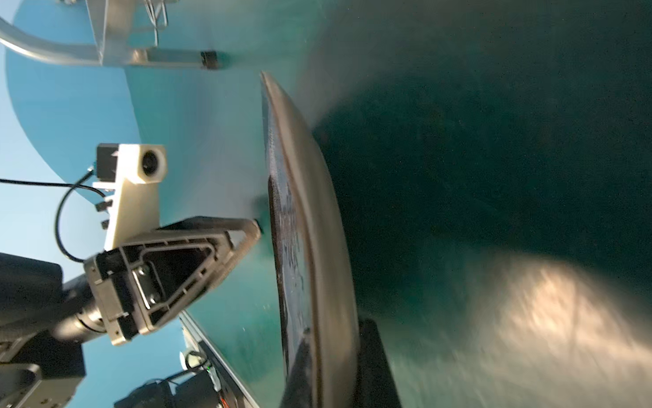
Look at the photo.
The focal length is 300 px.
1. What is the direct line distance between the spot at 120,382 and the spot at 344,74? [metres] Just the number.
0.905
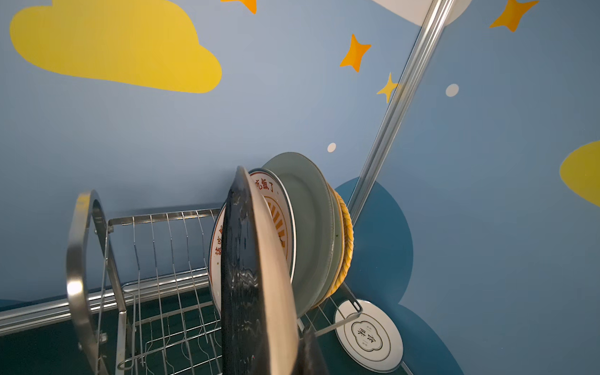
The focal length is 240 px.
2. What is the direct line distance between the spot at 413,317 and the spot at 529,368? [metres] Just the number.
0.229
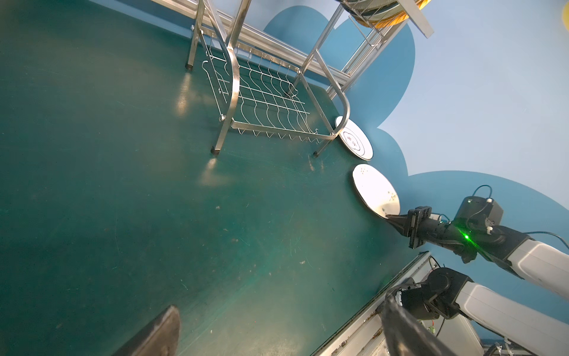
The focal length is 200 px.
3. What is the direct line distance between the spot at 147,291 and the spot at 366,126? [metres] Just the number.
0.850
